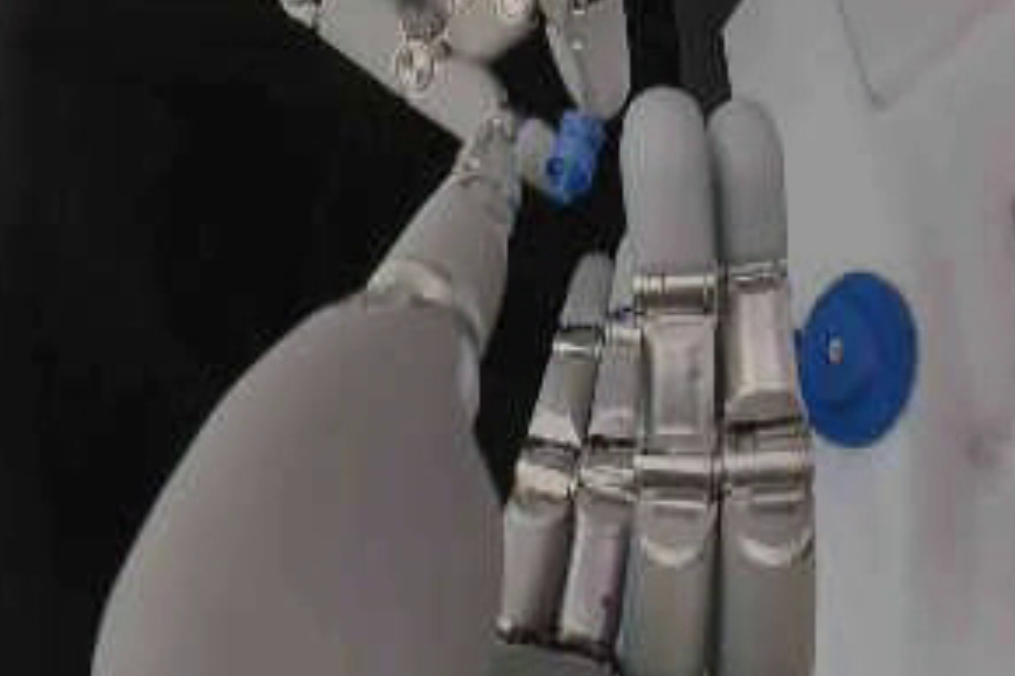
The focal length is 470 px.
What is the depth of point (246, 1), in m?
0.70
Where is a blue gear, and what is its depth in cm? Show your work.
Position in the image: (855, 355)
Edge pixels: (855, 271), (855, 446)
Size in pixels = 446 - 271 = 175 px
True size ≈ 6.0 cm
Distance = focal length × true size / size in pixels = 470 × 6.0 / 175 = 16.1 cm
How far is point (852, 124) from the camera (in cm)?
16.8
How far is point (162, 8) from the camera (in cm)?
69.0
